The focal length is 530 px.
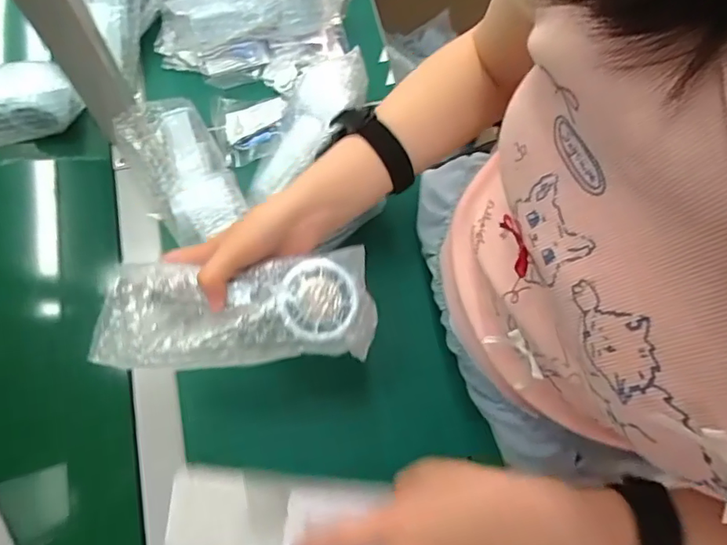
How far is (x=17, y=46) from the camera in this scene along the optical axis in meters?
0.504

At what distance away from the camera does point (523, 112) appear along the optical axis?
10.32 inches

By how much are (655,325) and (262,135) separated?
43.3 centimetres

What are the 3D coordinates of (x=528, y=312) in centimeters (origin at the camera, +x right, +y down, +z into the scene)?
(9.2, 2.2, 32.0)

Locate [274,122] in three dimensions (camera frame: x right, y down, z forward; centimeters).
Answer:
(-9.8, -16.4, 55.4)

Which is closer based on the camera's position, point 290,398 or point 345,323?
point 345,323

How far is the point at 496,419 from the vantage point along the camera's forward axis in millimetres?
483

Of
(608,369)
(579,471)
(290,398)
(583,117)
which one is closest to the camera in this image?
(583,117)

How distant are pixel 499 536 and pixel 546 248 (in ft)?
0.626

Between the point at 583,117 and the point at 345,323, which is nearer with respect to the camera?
the point at 583,117

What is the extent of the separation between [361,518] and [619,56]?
306 mm

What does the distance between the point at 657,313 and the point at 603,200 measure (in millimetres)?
49

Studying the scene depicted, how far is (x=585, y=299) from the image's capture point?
0.251 meters

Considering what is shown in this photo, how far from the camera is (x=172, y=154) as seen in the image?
520 millimetres

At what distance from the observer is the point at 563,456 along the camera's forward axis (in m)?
0.450

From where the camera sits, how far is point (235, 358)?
0.353 m

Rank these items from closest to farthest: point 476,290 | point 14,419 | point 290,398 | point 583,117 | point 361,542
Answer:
1. point 583,117
2. point 361,542
3. point 476,290
4. point 290,398
5. point 14,419

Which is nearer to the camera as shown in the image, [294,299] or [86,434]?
[294,299]

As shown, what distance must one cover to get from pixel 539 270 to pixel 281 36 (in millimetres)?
452

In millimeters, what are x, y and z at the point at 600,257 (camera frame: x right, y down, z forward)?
(99, -8, 242)

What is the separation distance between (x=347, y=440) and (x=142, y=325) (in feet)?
1.022

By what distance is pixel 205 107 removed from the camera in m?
0.578

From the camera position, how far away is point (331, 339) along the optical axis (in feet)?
1.225
